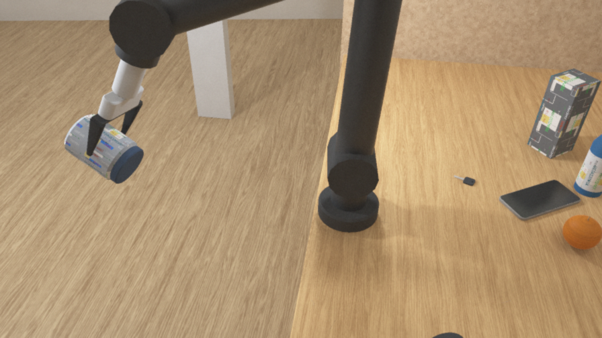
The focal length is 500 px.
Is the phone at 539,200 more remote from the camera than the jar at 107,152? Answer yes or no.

Yes

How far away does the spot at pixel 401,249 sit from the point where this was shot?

About 0.932m from the camera.

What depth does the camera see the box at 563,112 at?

The depth is 1.094m.

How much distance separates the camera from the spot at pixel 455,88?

Maybe 1.426m.

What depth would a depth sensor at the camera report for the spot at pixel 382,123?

1.277m.

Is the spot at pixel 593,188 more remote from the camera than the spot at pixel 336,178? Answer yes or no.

Yes

